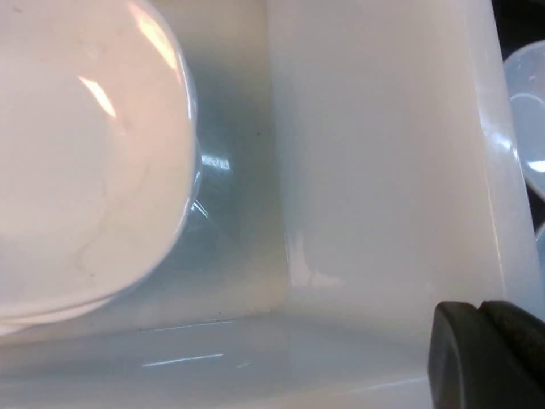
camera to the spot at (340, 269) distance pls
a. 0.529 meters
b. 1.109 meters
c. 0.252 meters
c.
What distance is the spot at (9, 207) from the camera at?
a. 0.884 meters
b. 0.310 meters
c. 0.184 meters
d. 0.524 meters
c.
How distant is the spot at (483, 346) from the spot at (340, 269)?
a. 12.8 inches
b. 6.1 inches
b.
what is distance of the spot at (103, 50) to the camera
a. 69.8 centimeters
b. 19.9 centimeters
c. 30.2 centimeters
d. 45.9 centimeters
b.
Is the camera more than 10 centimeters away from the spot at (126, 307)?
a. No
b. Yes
b.
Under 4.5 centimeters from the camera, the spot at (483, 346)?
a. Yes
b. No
b.
